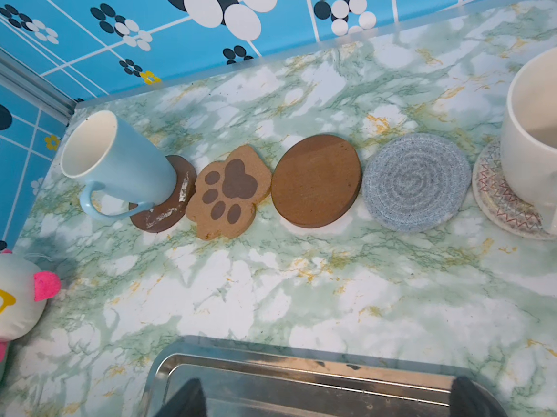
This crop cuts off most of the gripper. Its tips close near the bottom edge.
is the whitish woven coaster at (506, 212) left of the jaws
no
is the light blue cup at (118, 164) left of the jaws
yes
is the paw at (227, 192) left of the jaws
yes
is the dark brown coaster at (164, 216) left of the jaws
yes
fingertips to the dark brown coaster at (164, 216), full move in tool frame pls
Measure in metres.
left 0.212 metres / down 0.110 metres / forward 0.324 metres
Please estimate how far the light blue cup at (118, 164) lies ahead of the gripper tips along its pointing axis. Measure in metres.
0.283 metres
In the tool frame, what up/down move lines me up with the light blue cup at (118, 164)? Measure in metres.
down 0.027 metres
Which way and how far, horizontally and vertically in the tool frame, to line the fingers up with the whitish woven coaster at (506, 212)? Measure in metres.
right 0.167 metres / down 0.040 metres
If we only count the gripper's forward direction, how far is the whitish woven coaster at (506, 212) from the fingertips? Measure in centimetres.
19.8 centimetres
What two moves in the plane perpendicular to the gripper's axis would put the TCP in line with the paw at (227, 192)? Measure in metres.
left 0.121 metres / down 0.074 metres
